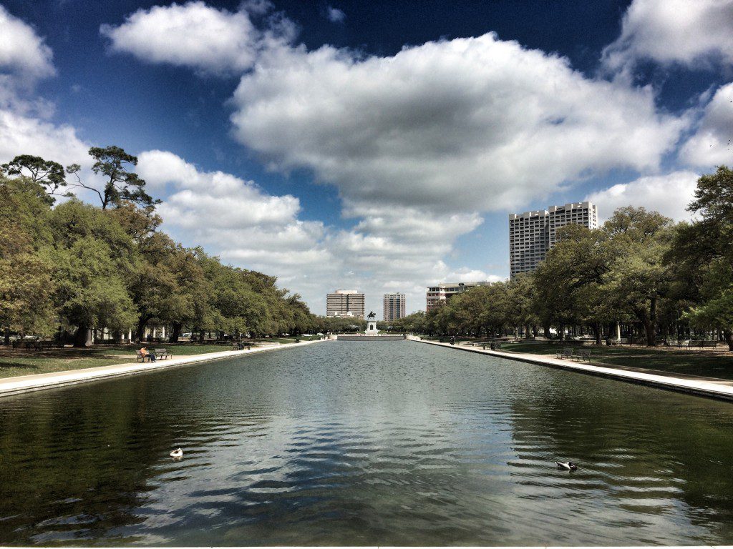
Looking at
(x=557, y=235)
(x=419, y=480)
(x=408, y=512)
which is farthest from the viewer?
(x=557, y=235)

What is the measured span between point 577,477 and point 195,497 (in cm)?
749

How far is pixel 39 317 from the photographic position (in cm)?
2947

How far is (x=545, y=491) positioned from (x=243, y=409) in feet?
40.2

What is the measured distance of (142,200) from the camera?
6619cm

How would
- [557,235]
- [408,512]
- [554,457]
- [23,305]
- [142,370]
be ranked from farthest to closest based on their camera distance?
[557,235], [142,370], [23,305], [554,457], [408,512]

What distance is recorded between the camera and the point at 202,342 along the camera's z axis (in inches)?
3009

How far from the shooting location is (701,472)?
32.3 ft

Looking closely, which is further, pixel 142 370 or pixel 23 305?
pixel 142 370

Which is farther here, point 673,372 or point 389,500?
point 673,372

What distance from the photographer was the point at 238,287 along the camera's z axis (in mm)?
74312

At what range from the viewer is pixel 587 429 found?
46.8ft

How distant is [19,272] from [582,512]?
99.5 feet

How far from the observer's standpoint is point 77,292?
3384 centimetres

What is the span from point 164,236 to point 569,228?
51473 mm

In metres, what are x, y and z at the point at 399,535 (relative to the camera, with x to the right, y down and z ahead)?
(0.47, 3.79, 6.76)

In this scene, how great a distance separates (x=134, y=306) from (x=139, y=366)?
10499 millimetres

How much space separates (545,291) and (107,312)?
46.4 meters

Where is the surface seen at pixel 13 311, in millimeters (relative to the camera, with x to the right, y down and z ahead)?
(-19769, 2067, 26203)

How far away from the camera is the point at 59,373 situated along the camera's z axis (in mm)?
27781

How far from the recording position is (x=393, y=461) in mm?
10773

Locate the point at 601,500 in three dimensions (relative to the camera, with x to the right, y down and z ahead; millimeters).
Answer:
(4167, 4002, 8281)

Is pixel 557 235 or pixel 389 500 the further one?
pixel 557 235
